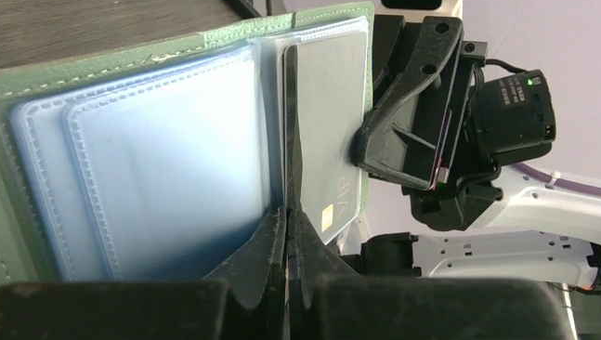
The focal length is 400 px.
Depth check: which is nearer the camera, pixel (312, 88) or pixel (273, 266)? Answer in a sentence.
Pixel (273, 266) is closer.

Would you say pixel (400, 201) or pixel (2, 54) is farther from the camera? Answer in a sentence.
That's pixel (400, 201).

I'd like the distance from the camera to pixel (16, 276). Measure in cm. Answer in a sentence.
It's roughly 8.1 cm from the lens.

